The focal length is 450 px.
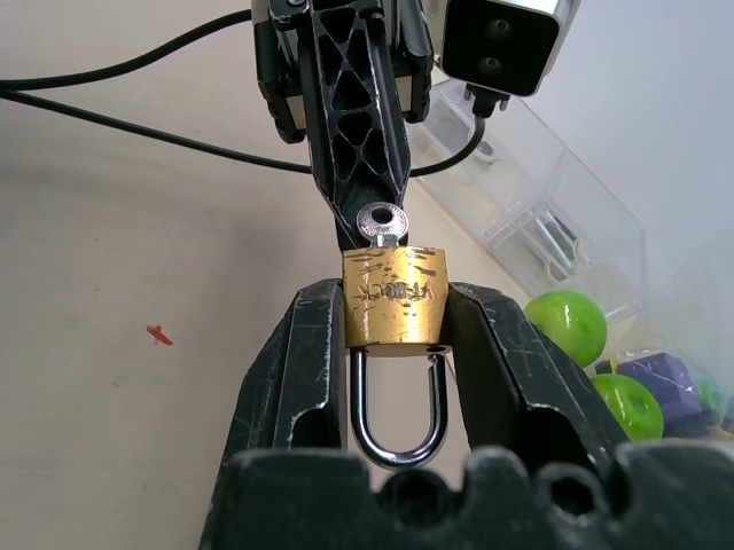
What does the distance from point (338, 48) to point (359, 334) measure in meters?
0.08

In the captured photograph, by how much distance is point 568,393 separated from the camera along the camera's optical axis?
0.06 metres

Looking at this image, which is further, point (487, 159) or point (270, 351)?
point (487, 159)

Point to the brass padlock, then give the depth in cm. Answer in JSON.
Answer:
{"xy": [395, 298], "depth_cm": 9.4}

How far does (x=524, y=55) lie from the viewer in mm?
171

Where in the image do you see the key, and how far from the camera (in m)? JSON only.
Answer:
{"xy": [383, 224], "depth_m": 0.116}

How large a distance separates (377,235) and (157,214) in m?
0.21

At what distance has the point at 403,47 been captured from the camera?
146mm

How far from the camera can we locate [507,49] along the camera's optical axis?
6.73 inches

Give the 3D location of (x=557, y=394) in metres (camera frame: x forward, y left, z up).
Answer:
(0.063, -0.028, -0.017)

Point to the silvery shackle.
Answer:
[397, 410]

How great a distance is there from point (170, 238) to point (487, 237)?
32.7 centimetres

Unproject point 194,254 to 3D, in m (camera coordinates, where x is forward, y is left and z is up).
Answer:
(0.277, 0.103, 0.011)

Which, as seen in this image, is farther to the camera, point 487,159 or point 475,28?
point 487,159

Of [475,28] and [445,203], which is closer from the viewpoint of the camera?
[475,28]

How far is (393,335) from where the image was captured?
0.09 m

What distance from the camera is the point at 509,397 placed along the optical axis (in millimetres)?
64

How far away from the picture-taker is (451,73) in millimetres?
189

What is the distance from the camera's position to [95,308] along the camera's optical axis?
22.6 cm

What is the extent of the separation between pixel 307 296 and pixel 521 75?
0.466 ft
